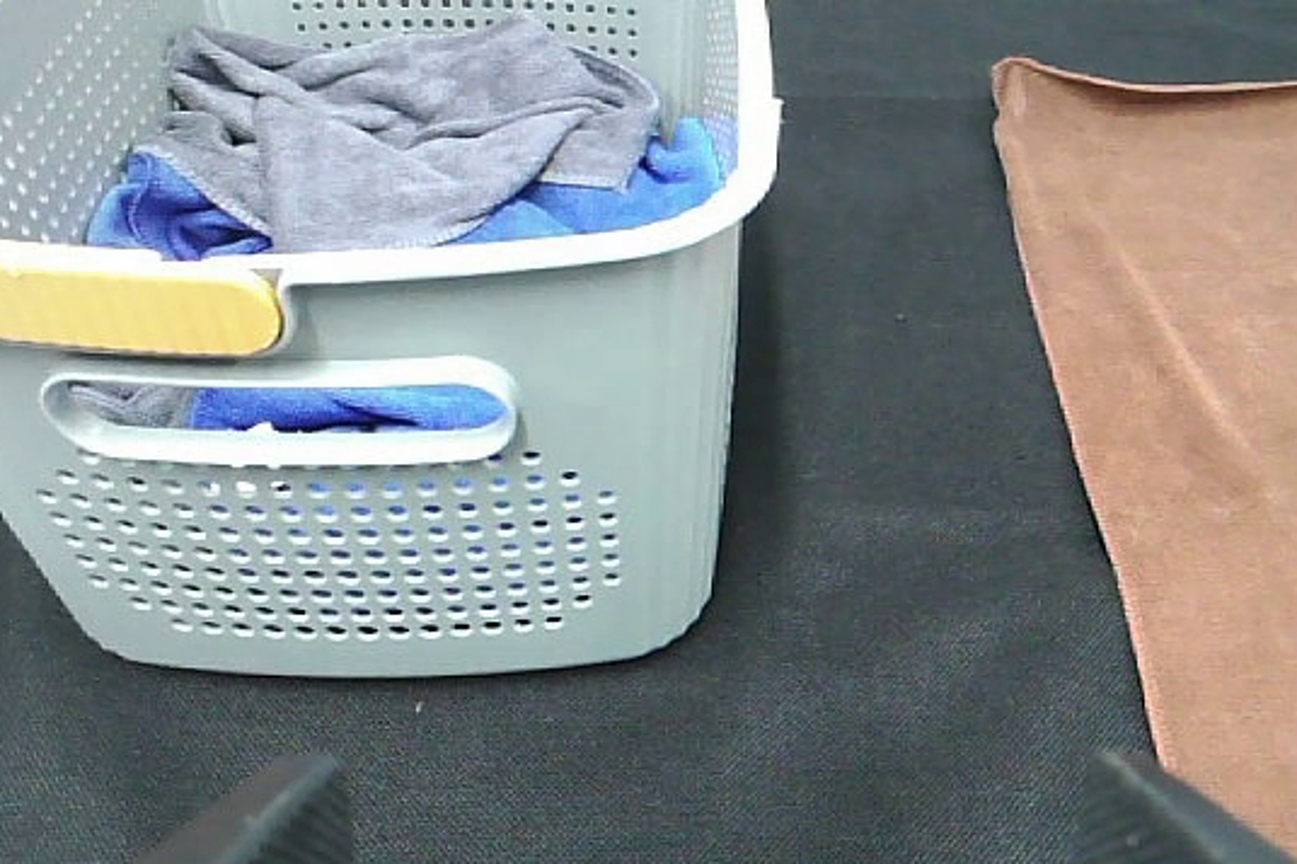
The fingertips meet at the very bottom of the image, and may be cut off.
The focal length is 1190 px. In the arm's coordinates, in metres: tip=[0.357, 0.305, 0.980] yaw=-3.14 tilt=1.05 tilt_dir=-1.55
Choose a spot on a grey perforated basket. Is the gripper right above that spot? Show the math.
Grey perforated basket: at (550, 538)
Going straight down, the gripper lands: below the picture
Offset right in the picture ≈ -0.050 m
Offset up in the picture ≈ 0.179 m
Picture right, in the arm's axes = (cos(yaw), sin(yaw)) = (cos(-3.14), sin(-3.14)) = (-1.000, -0.002)
Picture up, in the arm's axes = (-sin(yaw), cos(yaw)) = (0.002, -1.000)
Move = offset right × picture right + offset up × picture up = -0.050 × (-1.000, -0.002) + 0.179 × (0.002, -1.000) = (0.050, -0.179) m
New position = tip + move = (0.357, 0.305) + (0.050, -0.179) = (0.407, 0.126) m
Distance to move = √(0.050² + (-0.179)²) = 0.186 m
Lined up (within 0.02 m)? 0.186 ≥ 0.02, so no
